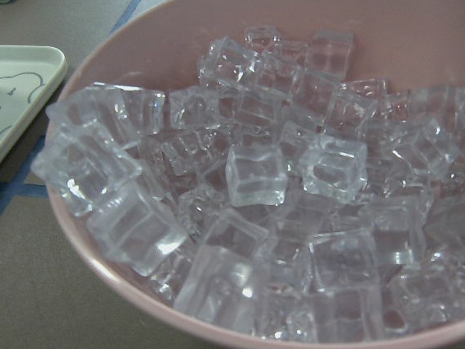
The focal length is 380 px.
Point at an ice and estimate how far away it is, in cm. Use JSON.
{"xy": [255, 169], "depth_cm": 16.9}
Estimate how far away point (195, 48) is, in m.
0.214
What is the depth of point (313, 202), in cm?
16.7
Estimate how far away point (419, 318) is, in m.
0.126
